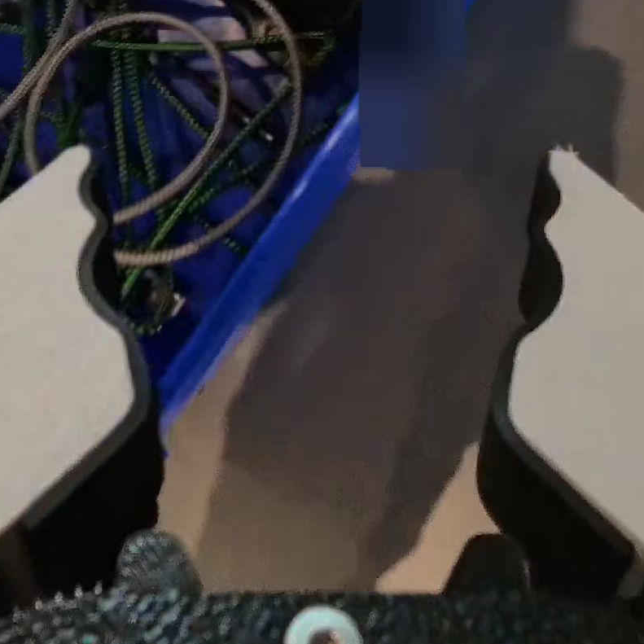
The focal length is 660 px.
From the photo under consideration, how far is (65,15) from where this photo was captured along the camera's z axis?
0.215 meters

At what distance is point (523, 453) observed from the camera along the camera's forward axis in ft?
0.241

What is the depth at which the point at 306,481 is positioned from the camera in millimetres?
252

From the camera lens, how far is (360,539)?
251mm

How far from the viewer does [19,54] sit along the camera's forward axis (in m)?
0.247

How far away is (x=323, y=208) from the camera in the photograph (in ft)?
0.672
